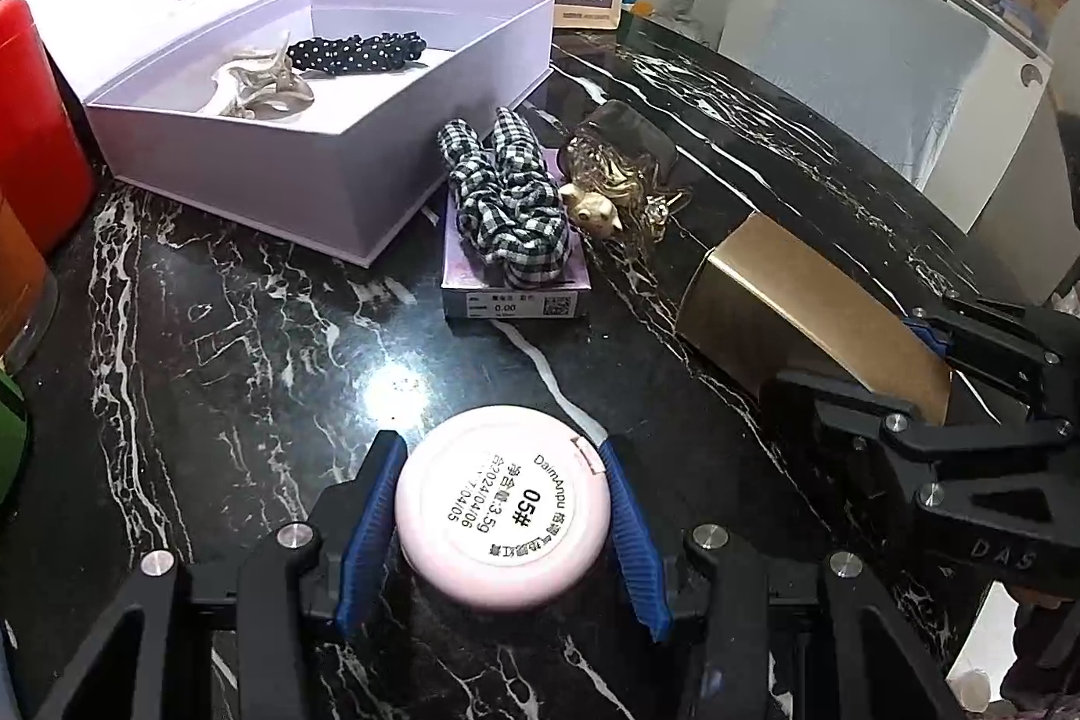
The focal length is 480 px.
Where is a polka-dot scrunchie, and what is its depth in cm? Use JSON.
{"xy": [388, 52], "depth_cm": 28.6}
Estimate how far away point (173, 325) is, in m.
0.163
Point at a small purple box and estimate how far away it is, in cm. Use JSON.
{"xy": [475, 289], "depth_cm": 15.8}
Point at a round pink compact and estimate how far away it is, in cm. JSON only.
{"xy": [501, 498], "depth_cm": 9.9}
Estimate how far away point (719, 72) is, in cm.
34.6
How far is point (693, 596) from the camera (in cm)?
6.5
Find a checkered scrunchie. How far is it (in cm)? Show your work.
Position in the image: (509, 211)
Edges: (458, 212), (555, 188)
Span in pixels = √((555 - 458)² + (212 - 188)²) = 100 px
True span ≈ 3.3 cm
Depth = focal length · true span / span in pixels = 480 · 3.3 / 100 = 15.8 cm
